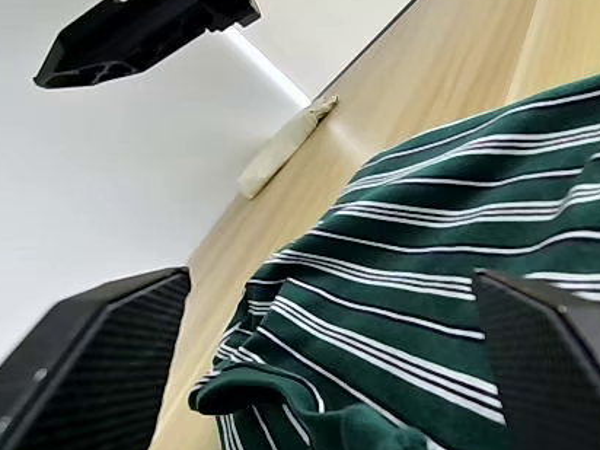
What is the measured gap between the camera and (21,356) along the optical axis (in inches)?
2.47

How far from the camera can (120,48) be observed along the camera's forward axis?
188 millimetres

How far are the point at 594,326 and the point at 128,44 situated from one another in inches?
7.55

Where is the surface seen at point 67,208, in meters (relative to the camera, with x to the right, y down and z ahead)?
(-0.355, -0.024, 0.695)

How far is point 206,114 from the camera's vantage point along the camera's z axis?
2.791 ft

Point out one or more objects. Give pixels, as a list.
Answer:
- striped fabric [535,273]

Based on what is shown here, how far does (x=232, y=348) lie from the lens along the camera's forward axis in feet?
1.001

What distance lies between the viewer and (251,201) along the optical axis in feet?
2.586

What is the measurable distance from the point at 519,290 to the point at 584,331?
0.053 ft

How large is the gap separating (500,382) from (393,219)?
6.36 inches

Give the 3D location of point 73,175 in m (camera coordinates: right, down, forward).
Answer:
(-0.354, -0.077, 0.710)

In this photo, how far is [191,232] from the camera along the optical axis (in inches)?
30.96

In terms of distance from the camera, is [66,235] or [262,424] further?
[66,235]

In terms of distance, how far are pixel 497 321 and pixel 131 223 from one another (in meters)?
0.724

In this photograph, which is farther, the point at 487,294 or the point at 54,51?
the point at 54,51

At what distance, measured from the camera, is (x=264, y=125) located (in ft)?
2.989

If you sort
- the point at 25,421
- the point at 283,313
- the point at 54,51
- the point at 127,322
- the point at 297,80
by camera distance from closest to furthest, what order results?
the point at 25,421
the point at 127,322
the point at 54,51
the point at 283,313
the point at 297,80

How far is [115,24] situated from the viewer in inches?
7.27
